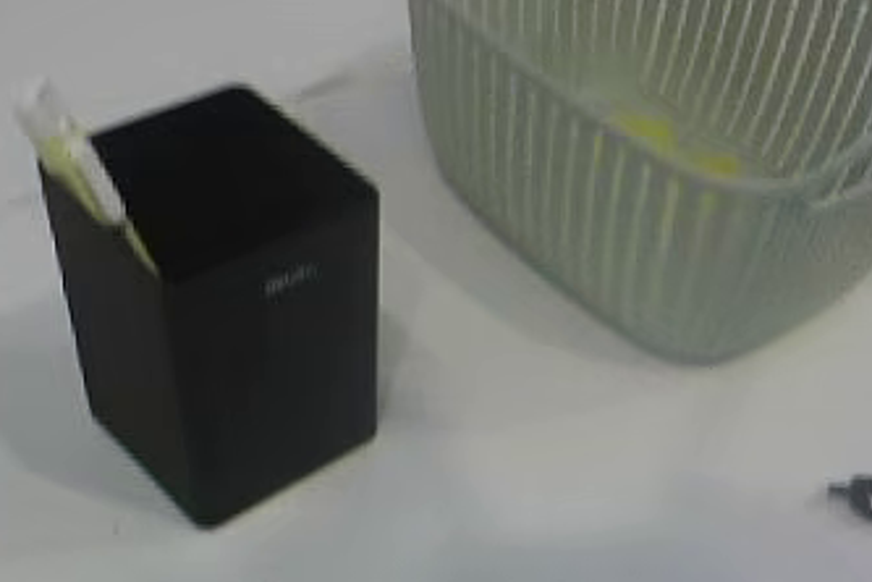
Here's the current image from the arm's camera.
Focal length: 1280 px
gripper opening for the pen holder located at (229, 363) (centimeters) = 10
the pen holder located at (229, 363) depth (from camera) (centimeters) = 38
